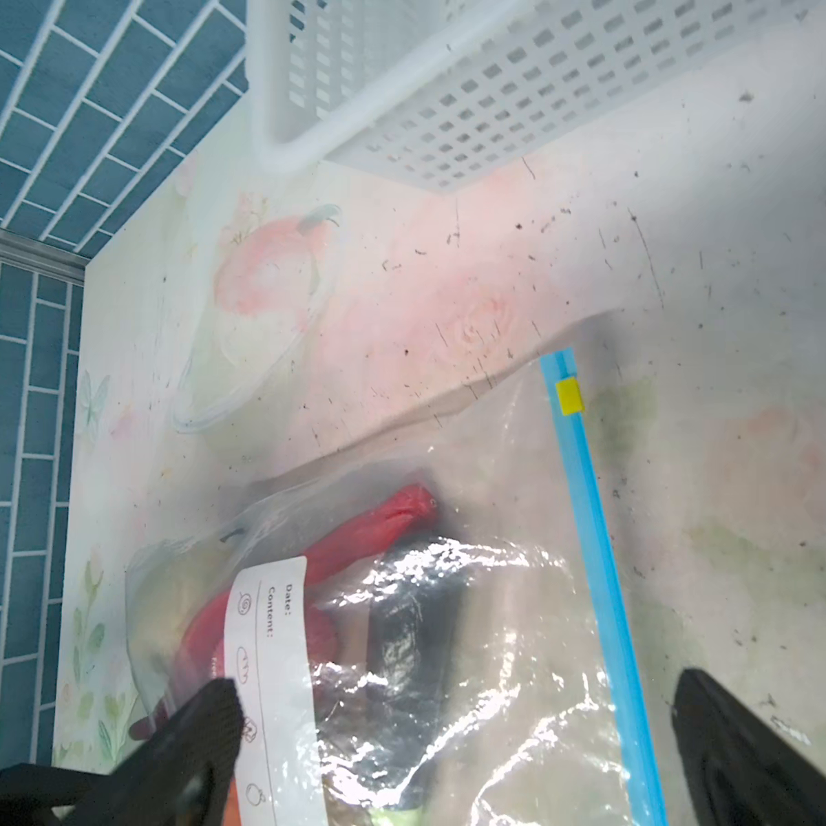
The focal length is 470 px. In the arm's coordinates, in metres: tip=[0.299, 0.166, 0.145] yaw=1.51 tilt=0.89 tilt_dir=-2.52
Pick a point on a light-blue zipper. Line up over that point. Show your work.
Light-blue zipper: pixel (601, 589)
Going straight down, the gripper lands at: (623, 612)
Gap right in the image ~ -0.008 m
Gap up in the image ~ 0.007 m
Image right, in the arm's axes = (cos(yaw), sin(yaw)) = (cos(1.51), sin(1.51)) = (0.061, 0.998)
Image up, in the arm's axes = (-sin(yaw), cos(yaw)) = (-0.998, 0.061)
Move = gap right * image right + gap up * image up = -0.008 * (0.061, 0.998) + 0.007 * (-0.998, 0.061) = (-0.007, -0.008) m
Goal = tip + move = (0.299, 0.166) + (-0.007, -0.008) = (0.292, 0.158) m
Distance to move = sqrt((-0.007)**2 + (-0.008)**2) = 0.011 m
Already lined up (within 0.02 m)? 0.011 < 0.02, so yes
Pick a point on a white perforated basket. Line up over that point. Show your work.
White perforated basket: pixel (414, 90)
Going straight down, the gripper lands at: (623, 612)
Gap right in the image ~ -0.046 m
Gap up in the image ~ 0.192 m
Image right, in the arm's axes = (cos(yaw), sin(yaw)) = (cos(1.51), sin(1.51)) = (0.061, 0.998)
Image up, in the arm's axes = (-sin(yaw), cos(yaw)) = (-0.998, 0.061)
Move = gap right * image right + gap up * image up = -0.046 * (0.061, 0.998) + 0.192 * (-0.998, 0.061) = (-0.194, -0.034) m
Goal = tip + move = (0.299, 0.166) + (-0.194, -0.034) = (0.105, 0.132) m
Distance to move = sqrt((-0.194)**2 + (-0.034)**2) = 0.197 m
Already lined up (within 0.02 m)? 0.197 >= 0.02, so no
